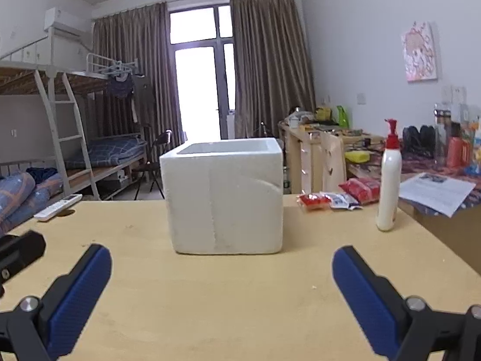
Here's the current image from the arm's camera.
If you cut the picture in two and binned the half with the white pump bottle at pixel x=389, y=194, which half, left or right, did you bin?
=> Right
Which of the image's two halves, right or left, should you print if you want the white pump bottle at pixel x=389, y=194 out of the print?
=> Left
